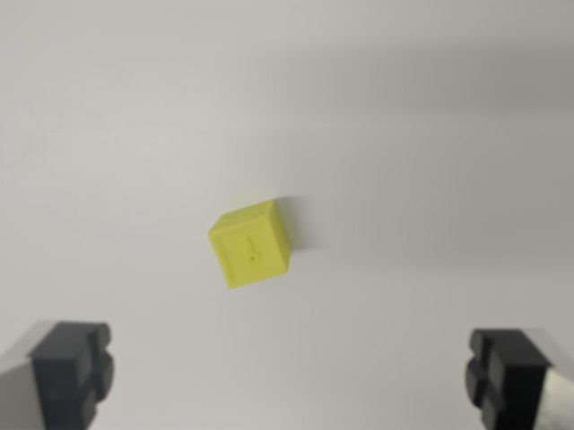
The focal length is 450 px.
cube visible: Yes
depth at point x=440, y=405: 0.472 m
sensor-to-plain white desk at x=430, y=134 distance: 0.399 m
